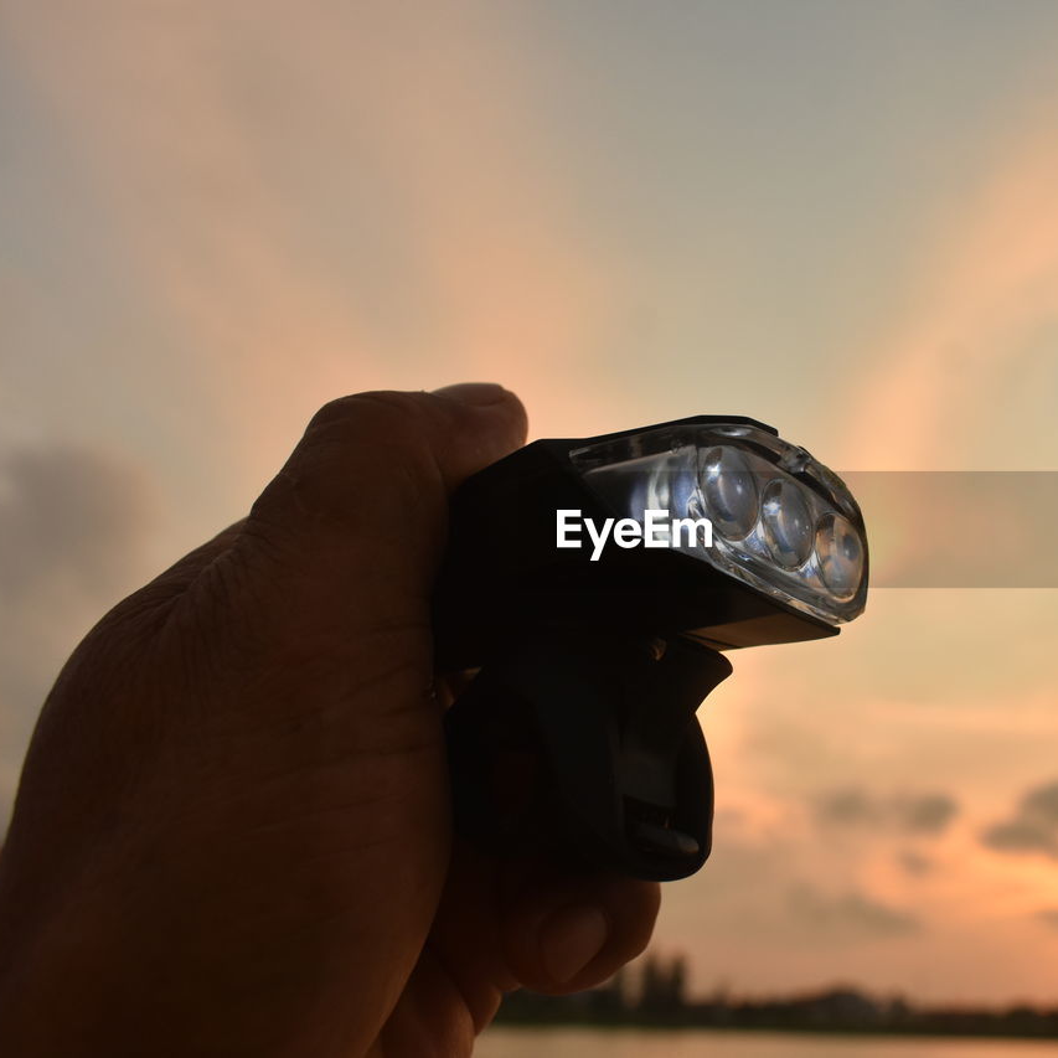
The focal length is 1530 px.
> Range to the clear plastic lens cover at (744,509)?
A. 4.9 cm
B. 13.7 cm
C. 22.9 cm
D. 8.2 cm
C
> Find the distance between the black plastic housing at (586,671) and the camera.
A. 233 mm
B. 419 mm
A
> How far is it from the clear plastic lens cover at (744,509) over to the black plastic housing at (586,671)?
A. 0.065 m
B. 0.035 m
B
